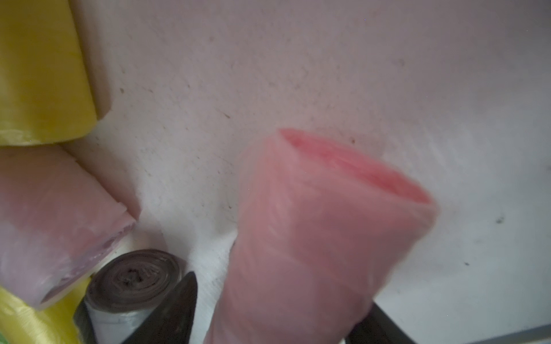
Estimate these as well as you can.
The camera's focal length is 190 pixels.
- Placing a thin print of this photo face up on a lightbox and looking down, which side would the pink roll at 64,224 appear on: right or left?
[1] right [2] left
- 2
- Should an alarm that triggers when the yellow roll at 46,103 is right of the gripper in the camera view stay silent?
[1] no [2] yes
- 2
